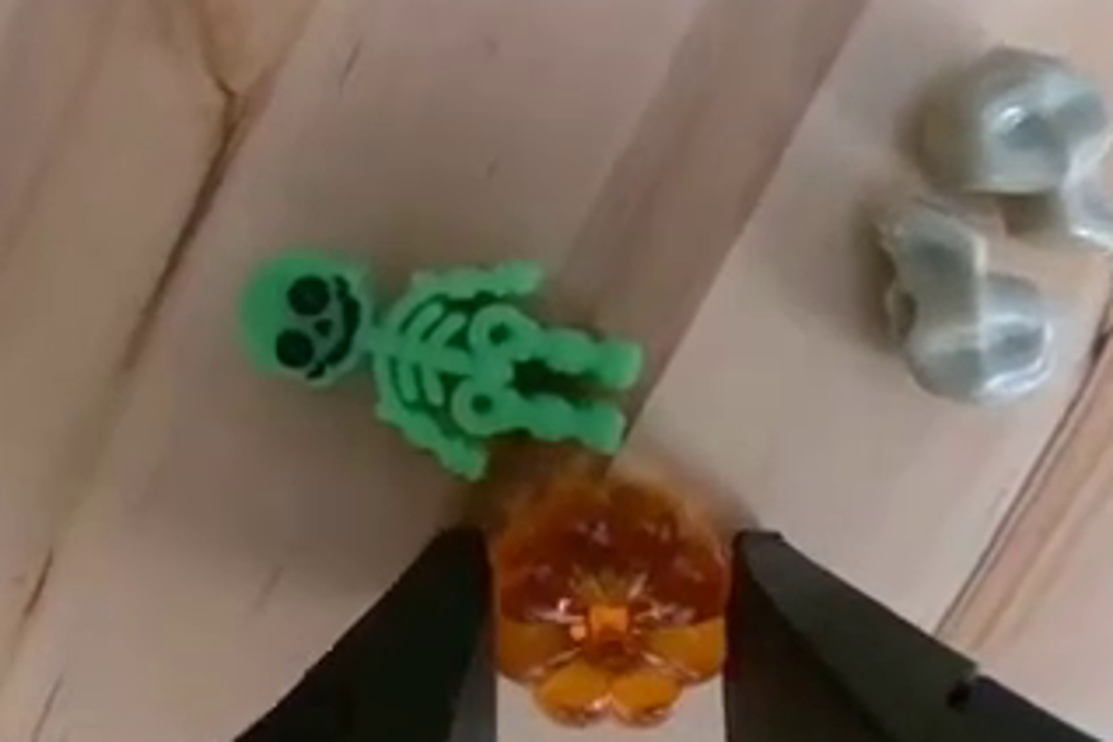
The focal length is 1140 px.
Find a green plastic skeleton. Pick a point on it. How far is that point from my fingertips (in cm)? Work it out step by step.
Where the fingertips would meet: at (633, 577), depth: about 10.9 cm
Green plastic skeleton: at (488, 372), depth: about 9.7 cm
Forward = object depth - fingertip depth = 9.7 - 10.9 = -1.2 cm
Right of the fingertips: about -1.3 cm
Down from the fingertips: about -1.9 cm
Straight-line distance = sqrt(forward^2 + right^2 + down^2) = sqrt((-1.2)^2 + (-1.3)^2 + (-1.9)^2) = 2.6 cm
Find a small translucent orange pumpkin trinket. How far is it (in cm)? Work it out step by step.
Position in the image: (614, 572)
Edge pixels: (610, 477), (610, 719)
Size in pixels = 719 - 477 = 242 px
Physical size: about 2.1 cm
Depth = focal length * physical size / size in pixels = 1140 * 2.1 / 242 = 9.9 cm
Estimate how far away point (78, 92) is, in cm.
10.3
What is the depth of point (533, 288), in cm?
10.0
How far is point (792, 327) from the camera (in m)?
0.104
